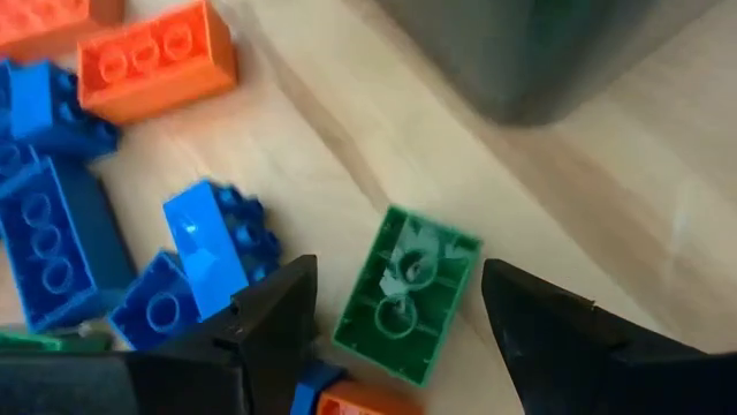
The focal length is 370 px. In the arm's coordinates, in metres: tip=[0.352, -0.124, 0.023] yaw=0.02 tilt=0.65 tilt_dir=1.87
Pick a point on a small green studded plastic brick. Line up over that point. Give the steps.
Small green studded plastic brick: pixel (418, 266)
Where the gripper would land: (411, 280)
Gap right in the image ~ 0.003 m
Gap up in the image ~ 0.004 m
Image right, in the arm's axes = (cos(yaw), sin(yaw)) = (cos(0.02), sin(0.02)) = (1.000, 0.020)
Image up, in the arm's axes = (-sin(yaw), cos(yaw)) = (-0.020, 1.000)
Move = gap right * image right + gap up * image up = 0.003 * (1.000, 0.020) + 0.004 * (-0.020, 1.000) = (0.003, 0.004) m
Goal = tip + move = (0.352, -0.124) + (0.003, 0.004) = (0.355, -0.120) m
Distance to move = sqrt(0.003**2 + 0.004**2) = 0.005 m
Already lined up (within 0.02 m)? 0.005 < 0.02, so yes
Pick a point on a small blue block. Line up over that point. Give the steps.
Small blue block: pixel (324, 374)
Where the gripper would land: (411, 280)
Gap right in the image ~ -0.032 m
Gap up in the image ~ -0.030 m
Image right, in the arm's axes = (cos(yaw), sin(yaw)) = (cos(0.02), sin(0.02)) = (1.000, 0.020)
Image up, in the arm's axes = (-sin(yaw), cos(yaw)) = (-0.020, 1.000)
Move = gap right * image right + gap up * image up = -0.032 * (1.000, 0.020) + (-0.030) * (-0.020, 1.000) = (-0.031, -0.031) m
Goal = tip + move = (0.352, -0.124) + (-0.031, -0.031) = (0.321, -0.155) m
Distance to move = sqrt((-0.031)**2 + (-0.031)**2) = 0.044 m
Already lined up (within 0.02 m)? 0.044 >= 0.02, so no
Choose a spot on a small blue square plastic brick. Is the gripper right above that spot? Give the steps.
Small blue square plastic brick: pixel (52, 126)
Where the gripper would land: (411, 280)
Gap right in the image ~ -0.144 m
Gap up in the image ~ 0.064 m
Image right, in the arm's axes = (cos(yaw), sin(yaw)) = (cos(0.02), sin(0.02)) = (1.000, 0.020)
Image up, in the arm's axes = (-sin(yaw), cos(yaw)) = (-0.020, 1.000)
Move = gap right * image right + gap up * image up = -0.144 * (1.000, 0.020) + 0.064 * (-0.020, 1.000) = (-0.145, 0.061) m
Goal = tip + move = (0.352, -0.124) + (-0.145, 0.061) = (0.207, -0.063) m
Distance to move = sqrt((-0.145)**2 + 0.061**2) = 0.157 m
Lined up (within 0.02 m)? 0.157 >= 0.02, so no
